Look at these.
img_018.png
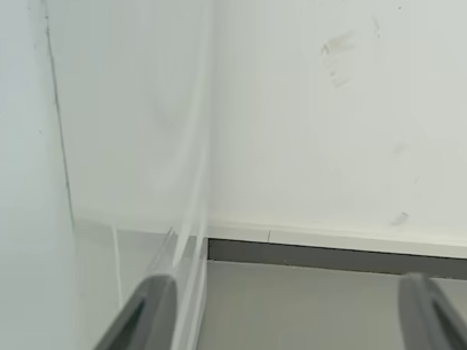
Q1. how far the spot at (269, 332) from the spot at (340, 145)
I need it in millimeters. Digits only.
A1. 306

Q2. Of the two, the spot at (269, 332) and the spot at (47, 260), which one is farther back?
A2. spot at (269, 332)

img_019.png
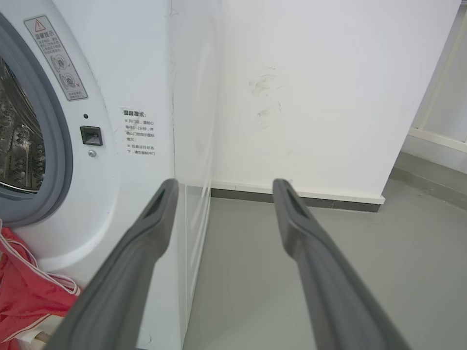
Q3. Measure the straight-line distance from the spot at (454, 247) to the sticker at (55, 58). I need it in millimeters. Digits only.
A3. 1238

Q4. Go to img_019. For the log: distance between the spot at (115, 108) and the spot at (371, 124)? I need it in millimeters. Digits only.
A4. 873

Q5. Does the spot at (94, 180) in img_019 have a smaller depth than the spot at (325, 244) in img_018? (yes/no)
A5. Yes.

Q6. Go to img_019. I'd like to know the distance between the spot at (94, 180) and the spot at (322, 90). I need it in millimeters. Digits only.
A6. 753

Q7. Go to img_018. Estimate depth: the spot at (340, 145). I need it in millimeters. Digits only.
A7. 881

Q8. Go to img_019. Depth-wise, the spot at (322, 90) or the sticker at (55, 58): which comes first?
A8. sticker at (55, 58)

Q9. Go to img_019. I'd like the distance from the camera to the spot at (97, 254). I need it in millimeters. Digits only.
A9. 335

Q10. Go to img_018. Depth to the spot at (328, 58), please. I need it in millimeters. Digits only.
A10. 831

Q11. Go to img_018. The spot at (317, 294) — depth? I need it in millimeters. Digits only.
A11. 906

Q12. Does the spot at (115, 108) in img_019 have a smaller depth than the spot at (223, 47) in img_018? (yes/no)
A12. Yes.

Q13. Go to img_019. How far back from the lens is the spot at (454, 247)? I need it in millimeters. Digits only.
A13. 877

